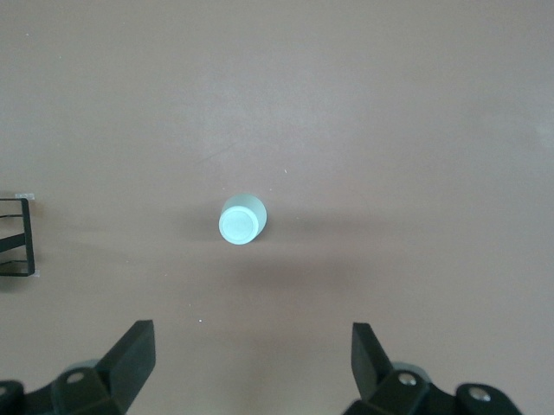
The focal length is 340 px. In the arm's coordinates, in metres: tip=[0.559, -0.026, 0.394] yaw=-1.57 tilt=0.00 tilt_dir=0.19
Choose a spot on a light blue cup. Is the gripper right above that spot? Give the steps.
Light blue cup: pixel (243, 220)
Spot straight below the gripper: (270, 217)
Gap right in the picture ≈ -0.036 m
Gap up in the picture ≈ 0.009 m
Picture right, in the arm's axes = (cos(yaw), sin(yaw)) = (cos(-1.57), sin(-1.57)) = (0.001, -1.000)
Picture up, in the arm's axes = (-sin(yaw), cos(yaw)) = (1.000, 0.001)
Move = gap right * picture right + gap up * picture up = -0.036 * (0.001, -1.000) + 0.009 * (1.000, 0.001) = (0.009, 0.036) m
Goal = tip + move = (0.559, -0.026) + (0.009, 0.036) = (0.568, 0.010) m
Distance to move = sqrt(0.009^2 + 0.036^2) = 0.037 m
Lined up (within 0.02 m)? 0.037 >= 0.02, so no
